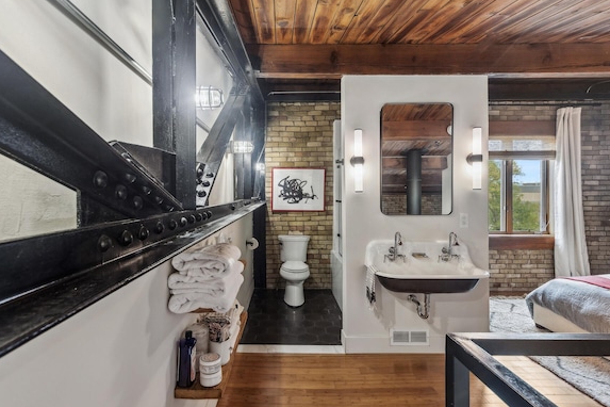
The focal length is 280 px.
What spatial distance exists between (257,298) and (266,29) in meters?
3.04

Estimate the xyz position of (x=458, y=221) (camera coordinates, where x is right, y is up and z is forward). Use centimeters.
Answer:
(142, -16, 261)

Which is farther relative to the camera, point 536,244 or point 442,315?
point 536,244

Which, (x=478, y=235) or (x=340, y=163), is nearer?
(x=478, y=235)

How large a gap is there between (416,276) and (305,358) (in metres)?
1.18

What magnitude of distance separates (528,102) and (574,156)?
0.93 metres

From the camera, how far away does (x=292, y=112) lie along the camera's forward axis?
393 cm

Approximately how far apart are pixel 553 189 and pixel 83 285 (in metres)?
5.21

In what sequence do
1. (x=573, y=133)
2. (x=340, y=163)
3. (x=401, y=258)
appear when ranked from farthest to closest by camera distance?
1. (x=573, y=133)
2. (x=340, y=163)
3. (x=401, y=258)

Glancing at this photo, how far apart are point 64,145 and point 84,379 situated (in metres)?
0.60

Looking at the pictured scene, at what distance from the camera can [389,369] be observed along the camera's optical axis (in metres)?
2.31

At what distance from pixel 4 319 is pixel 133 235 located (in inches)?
15.3

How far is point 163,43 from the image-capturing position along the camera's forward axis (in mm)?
981

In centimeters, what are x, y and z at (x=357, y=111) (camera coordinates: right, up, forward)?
(48, 85, 258)

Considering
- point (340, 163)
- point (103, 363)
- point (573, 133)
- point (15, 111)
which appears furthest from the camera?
point (573, 133)

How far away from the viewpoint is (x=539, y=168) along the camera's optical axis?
4.03 metres

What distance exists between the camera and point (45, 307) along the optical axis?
0.43 m

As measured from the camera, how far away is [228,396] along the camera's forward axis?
77.5 inches

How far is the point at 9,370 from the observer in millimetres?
511

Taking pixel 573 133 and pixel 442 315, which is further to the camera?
pixel 573 133

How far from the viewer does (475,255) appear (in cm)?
260

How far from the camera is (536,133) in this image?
12.7 feet

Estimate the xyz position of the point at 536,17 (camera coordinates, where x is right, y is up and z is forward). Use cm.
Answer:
(179, 145, 217)
